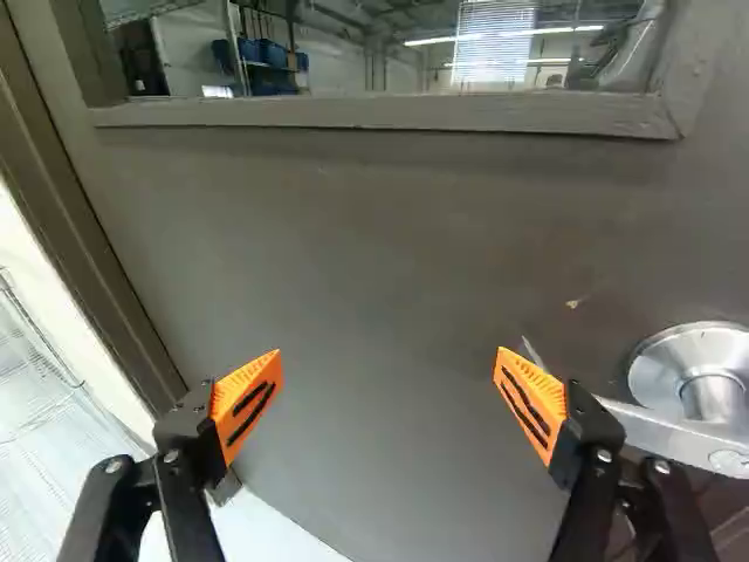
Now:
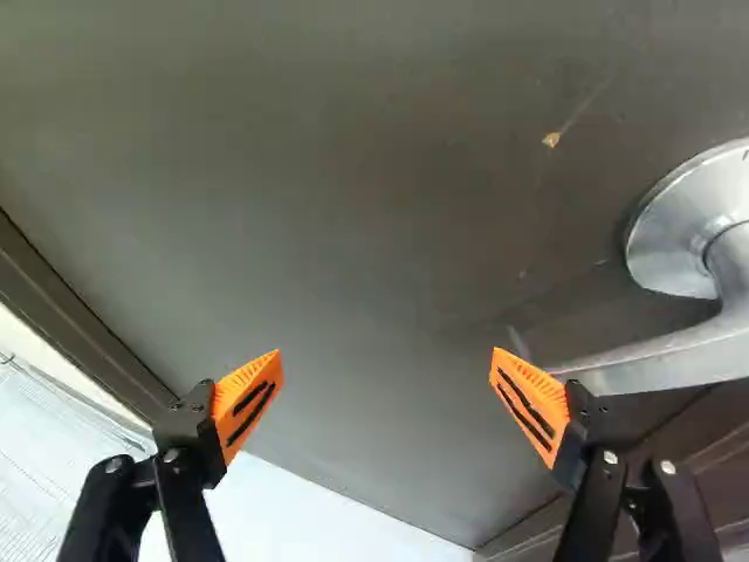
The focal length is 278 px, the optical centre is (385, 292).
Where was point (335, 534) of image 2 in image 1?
out of view
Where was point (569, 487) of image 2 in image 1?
on the gripper
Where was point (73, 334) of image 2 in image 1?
[131, 370]
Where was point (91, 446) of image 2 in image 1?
hidden
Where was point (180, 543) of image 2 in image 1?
on the gripper
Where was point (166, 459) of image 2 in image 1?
on the gripper
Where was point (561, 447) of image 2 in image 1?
on the gripper
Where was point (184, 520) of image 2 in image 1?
on the gripper
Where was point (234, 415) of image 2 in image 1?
on the gripper
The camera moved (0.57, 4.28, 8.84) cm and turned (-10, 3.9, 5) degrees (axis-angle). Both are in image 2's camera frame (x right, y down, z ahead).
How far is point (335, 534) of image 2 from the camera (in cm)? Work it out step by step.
Same point in image 1: out of view, so can't triangulate
Depth by eye ≈ 84.5 cm
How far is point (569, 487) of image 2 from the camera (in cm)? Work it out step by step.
Same point in image 1: it moves with the camera, so can't triangulate
Depth by eye ≈ 11.2 cm
